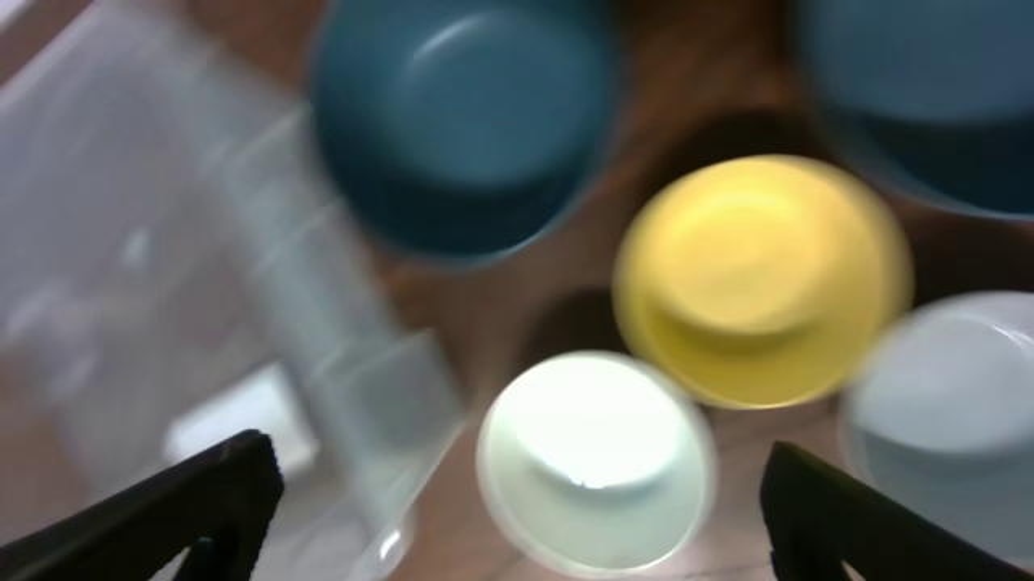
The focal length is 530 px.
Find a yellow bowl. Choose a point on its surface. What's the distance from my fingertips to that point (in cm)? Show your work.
Where the fingertips would meet: at (511, 480), depth ≈ 9.5 cm
Yellow bowl: at (763, 281), depth ≈ 28.5 cm
Ahead = object depth − fingertip depth = 28.5 − 9.5 = 19.0 cm
Right of the fingertips ≈ 13.7 cm
Down from the fingertips ≈ -3.9 cm
Total distance = √(ahead² + right² + down²) = √(19.0² + 13.7² + (-3.9)²) = 23.7 cm
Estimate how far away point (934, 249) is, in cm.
26.4
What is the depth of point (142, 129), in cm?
38.6
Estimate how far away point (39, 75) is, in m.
0.408
